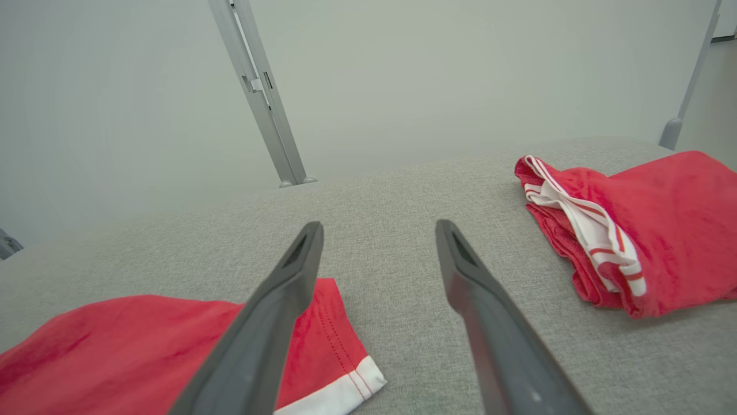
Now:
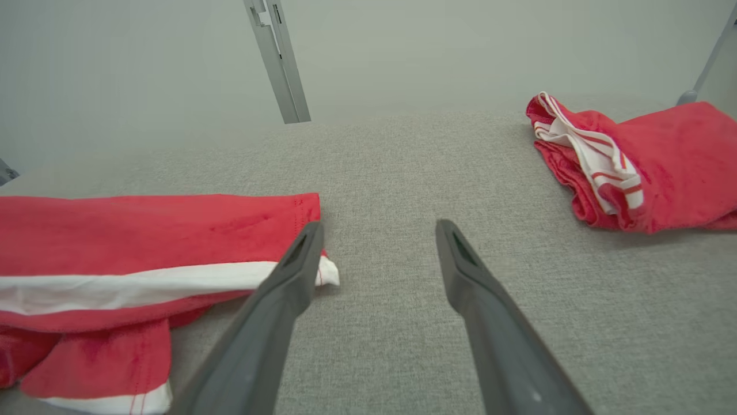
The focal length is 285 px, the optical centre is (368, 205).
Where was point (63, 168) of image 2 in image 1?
[57, 249]
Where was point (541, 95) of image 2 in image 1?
[527, 158]
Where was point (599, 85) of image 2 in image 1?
[584, 121]
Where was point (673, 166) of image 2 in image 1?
[672, 235]
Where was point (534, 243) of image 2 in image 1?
[538, 330]
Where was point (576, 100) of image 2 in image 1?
[562, 148]
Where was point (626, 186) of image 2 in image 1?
[627, 272]
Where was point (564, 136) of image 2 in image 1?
[556, 202]
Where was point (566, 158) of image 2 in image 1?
[560, 225]
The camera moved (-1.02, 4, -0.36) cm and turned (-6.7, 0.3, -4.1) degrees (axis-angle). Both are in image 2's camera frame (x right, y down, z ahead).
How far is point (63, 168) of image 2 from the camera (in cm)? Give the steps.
Match in image 1: (57, 249)
Lens distortion: too large to triangulate
Depth by eye ≈ 40.8 cm
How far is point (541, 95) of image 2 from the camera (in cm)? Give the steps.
Match in image 1: (527, 158)
Lens distortion: small
Without the rotation = (527, 158) rotated by (6.7, -0.3, 4.1) degrees = (533, 135)
Parallax in y = 135 - 95 = 40 px
Pixels from centre = 135 - 205 = -70 px
Depth = (focal length · move down - pixels from centre · move ahead) / parallax = (285 · 4 - (-70) · (-0.36)) / 40 = (1140 - 25.2) / 40 = 1114.8 / 40 = 27.9 cm
